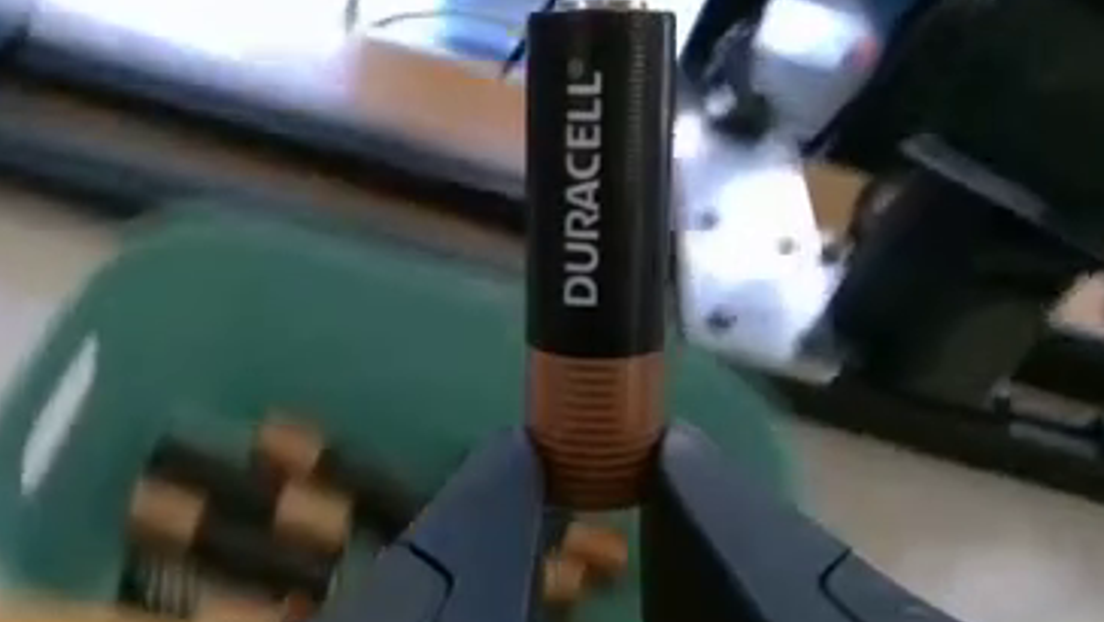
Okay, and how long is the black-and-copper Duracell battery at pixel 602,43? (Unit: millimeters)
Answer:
roughly 48 millimeters
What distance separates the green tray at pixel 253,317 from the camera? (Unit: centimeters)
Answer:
roughly 23.6 centimeters
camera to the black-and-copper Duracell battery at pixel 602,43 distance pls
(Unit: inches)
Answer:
roughly 3.5 inches
